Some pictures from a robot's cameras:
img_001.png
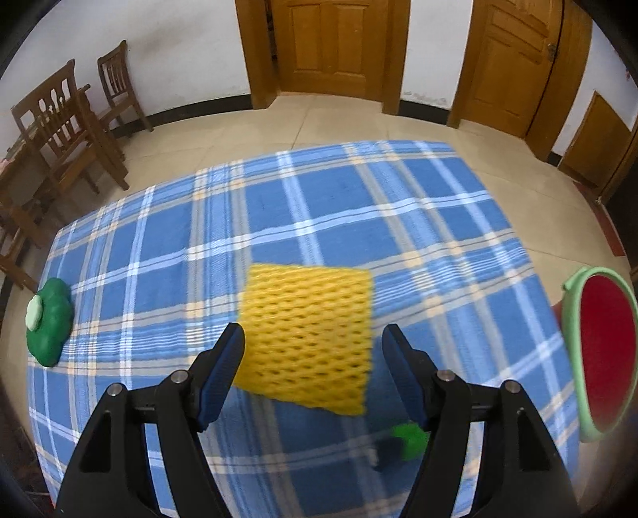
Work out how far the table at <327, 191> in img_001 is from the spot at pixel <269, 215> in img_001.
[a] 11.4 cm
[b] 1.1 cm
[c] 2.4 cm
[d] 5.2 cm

d

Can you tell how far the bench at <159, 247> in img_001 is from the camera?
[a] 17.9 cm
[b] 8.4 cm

a

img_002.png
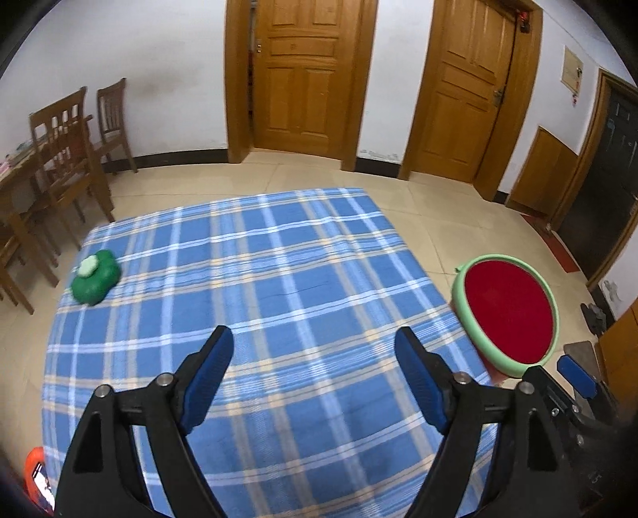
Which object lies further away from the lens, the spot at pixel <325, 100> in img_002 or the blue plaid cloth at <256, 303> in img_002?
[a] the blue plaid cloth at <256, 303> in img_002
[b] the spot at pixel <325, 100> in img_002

b

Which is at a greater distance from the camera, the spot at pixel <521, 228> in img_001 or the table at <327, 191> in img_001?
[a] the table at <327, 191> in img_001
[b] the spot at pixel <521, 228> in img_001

b

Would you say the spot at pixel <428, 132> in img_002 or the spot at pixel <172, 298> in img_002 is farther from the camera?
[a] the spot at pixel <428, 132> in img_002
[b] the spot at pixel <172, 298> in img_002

a

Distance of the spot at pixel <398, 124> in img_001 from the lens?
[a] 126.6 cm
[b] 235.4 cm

a

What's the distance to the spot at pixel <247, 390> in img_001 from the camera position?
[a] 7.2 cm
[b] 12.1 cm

b

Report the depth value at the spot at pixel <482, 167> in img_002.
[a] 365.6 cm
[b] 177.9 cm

b

